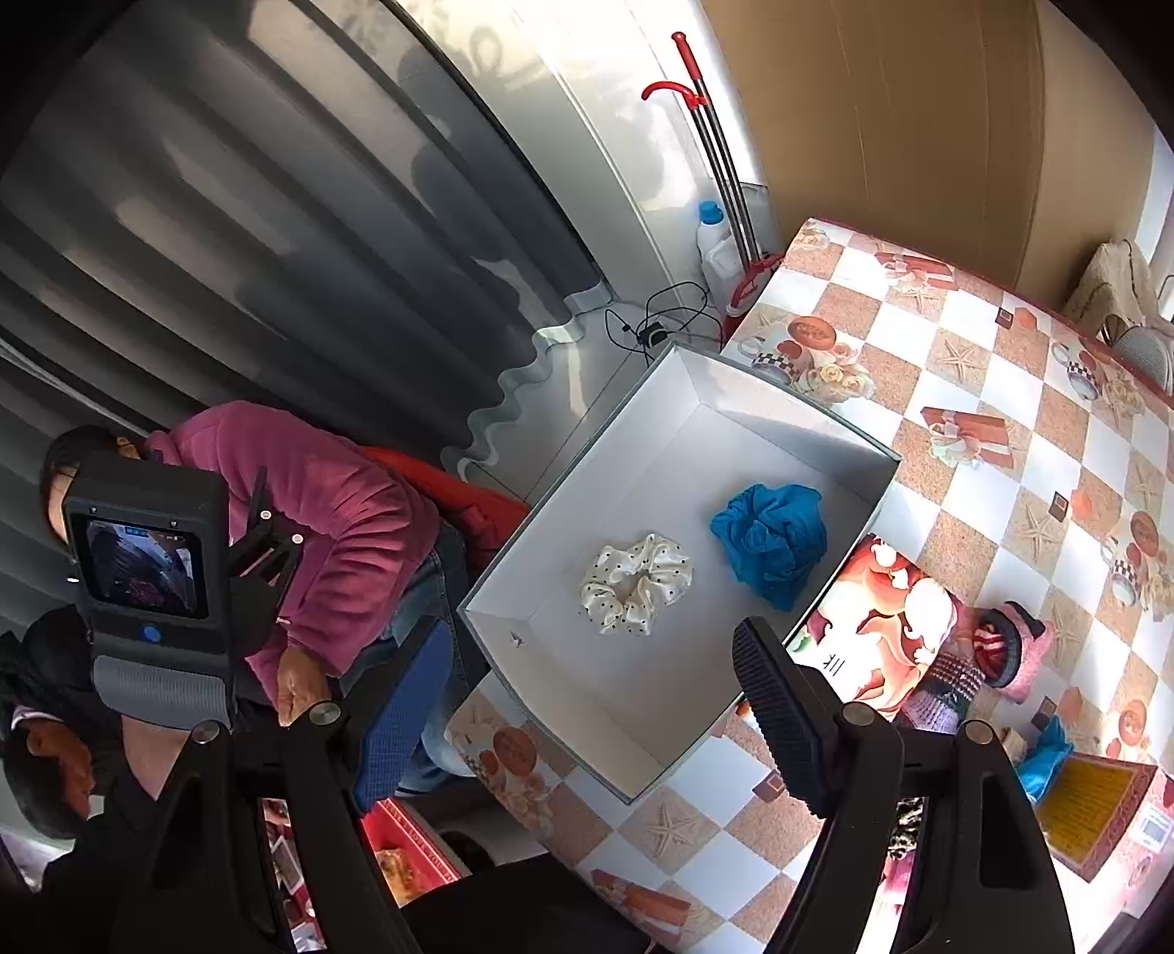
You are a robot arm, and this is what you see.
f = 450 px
(1) From the middle of the image, which direction, right or left, should a sideways sweep go so that it reaches the border having never met the open white box at x=808, y=434?
Solution: left
(2) Consider two statements: the tissue pack is to the right of the white dotted scrunchie, and the tissue pack is to the left of the white dotted scrunchie. Which statement holds, the second claim or the first claim?
Solution: the first claim
(3) If the white dotted scrunchie and the tissue pack swapped places, would the white dotted scrunchie end up closer to the camera than it is now?
Solution: yes
(4) Poking the tissue pack so it moves toward the image's vertical centre line: left or right side?
Solution: right
(5) A gripper starting at the camera moves straight at a fixed speed. Which of the white dotted scrunchie or the tissue pack takes less time to reach?
Solution: the tissue pack
